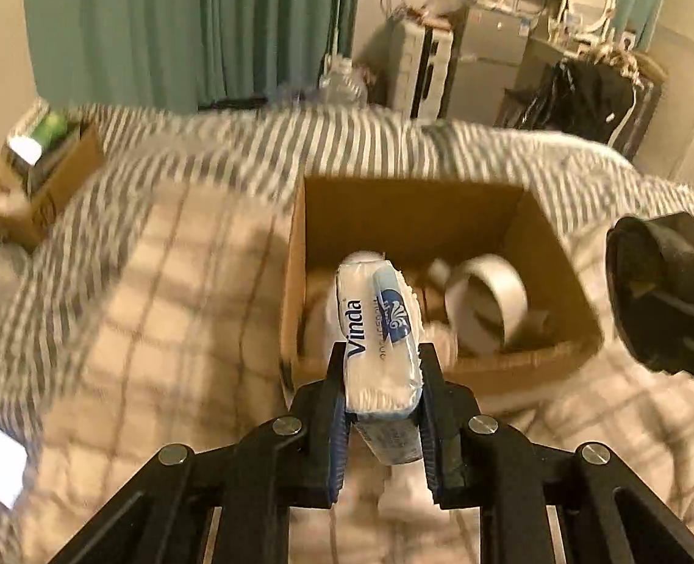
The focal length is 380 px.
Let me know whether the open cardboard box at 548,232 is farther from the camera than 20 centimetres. Yep
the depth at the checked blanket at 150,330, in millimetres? 271 millimetres
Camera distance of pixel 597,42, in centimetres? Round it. 167 centimetres
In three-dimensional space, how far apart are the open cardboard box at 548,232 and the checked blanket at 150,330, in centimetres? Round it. 34 centimetres
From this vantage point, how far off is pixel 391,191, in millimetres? 327 millimetres
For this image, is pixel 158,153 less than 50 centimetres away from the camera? Yep
